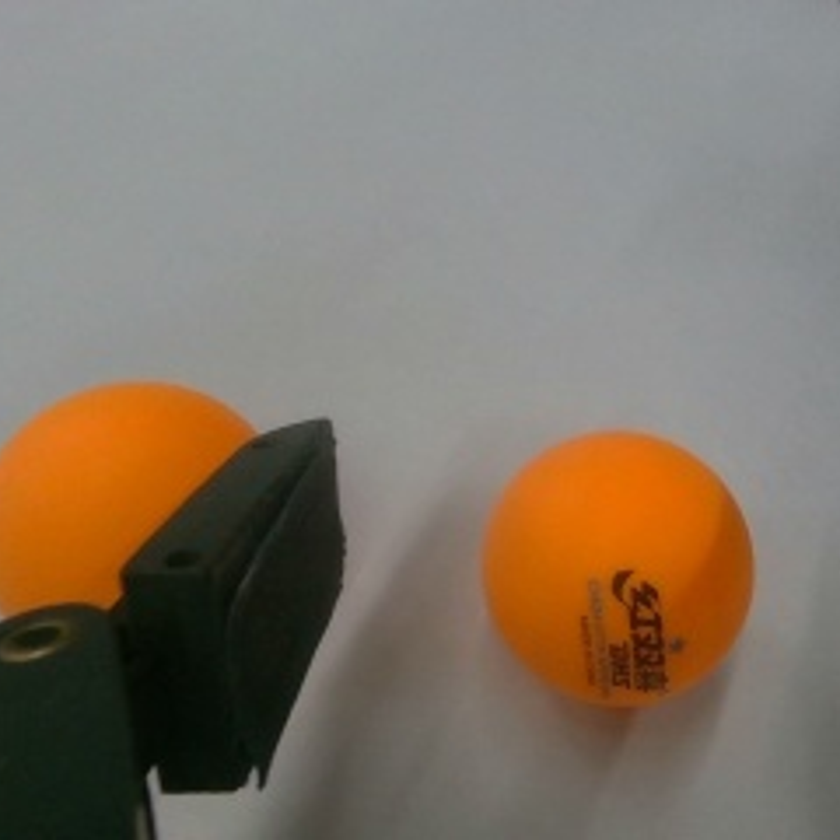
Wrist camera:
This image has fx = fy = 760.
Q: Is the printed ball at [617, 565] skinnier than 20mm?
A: No
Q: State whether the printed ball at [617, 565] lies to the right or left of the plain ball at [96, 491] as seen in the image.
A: Right
